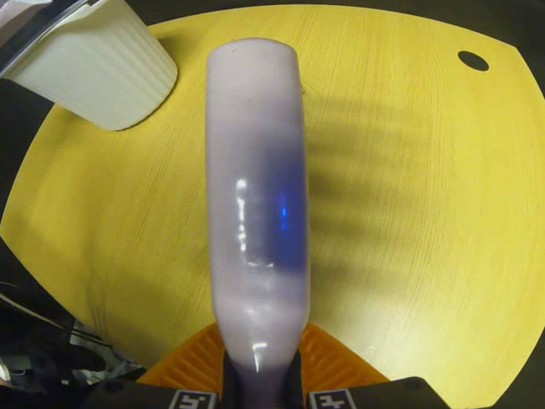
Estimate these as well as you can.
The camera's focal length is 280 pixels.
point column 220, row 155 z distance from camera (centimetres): 10
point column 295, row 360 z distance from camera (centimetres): 10
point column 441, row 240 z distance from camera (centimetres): 24
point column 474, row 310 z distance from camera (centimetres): 21
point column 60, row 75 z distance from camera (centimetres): 21
